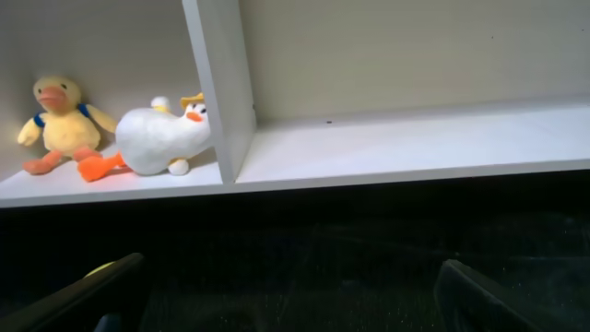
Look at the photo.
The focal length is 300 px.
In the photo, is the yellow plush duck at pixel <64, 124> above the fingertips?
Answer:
yes
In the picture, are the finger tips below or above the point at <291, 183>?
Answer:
below
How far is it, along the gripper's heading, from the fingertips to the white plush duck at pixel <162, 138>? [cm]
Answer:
22.4 centimetres
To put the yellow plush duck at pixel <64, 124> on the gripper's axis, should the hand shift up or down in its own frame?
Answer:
down
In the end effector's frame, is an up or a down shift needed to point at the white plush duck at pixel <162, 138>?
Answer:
down
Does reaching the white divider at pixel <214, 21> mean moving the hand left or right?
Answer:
left
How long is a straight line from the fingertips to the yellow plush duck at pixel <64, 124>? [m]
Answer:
0.430 metres
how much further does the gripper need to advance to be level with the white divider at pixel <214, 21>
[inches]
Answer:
9.8 inches
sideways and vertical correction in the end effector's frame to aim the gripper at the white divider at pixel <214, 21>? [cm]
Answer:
8.1 centimetres to the left and 6.1 centimetres up
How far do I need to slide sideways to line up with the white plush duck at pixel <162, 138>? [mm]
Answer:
145 millimetres to the left
